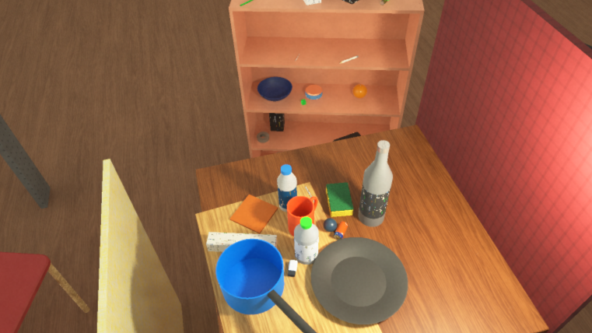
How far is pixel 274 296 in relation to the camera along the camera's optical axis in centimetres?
106.5

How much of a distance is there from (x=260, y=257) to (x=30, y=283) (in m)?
1.05

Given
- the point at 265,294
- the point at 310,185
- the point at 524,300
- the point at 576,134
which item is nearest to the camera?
the point at 576,134

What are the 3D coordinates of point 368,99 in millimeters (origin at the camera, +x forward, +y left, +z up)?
(2242, -358, 329)

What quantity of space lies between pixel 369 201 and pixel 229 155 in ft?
5.47

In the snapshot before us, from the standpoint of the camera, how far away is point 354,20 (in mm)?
2061

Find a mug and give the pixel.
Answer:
[300,210]

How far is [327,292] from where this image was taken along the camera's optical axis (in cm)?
116.4

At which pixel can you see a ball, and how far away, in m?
(330, 225), 1.272 m

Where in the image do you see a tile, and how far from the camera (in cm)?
(253,214), 134.0 cm

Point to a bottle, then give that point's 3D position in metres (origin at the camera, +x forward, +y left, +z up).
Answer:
(306, 241), at (1.147, -0.026, -0.192)

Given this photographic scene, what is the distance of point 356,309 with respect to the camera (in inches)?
44.65

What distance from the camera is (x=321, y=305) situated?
1.15 metres

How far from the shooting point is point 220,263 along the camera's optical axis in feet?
3.77

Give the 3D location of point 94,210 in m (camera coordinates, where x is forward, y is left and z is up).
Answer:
(2.508, 1.133, -0.247)

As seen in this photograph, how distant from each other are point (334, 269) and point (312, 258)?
0.222 feet

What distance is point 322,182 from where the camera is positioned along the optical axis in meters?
1.43

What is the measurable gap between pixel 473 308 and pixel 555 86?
0.57 metres

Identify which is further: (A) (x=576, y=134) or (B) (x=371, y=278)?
(B) (x=371, y=278)

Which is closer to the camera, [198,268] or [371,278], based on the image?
[371,278]

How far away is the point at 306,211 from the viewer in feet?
4.28
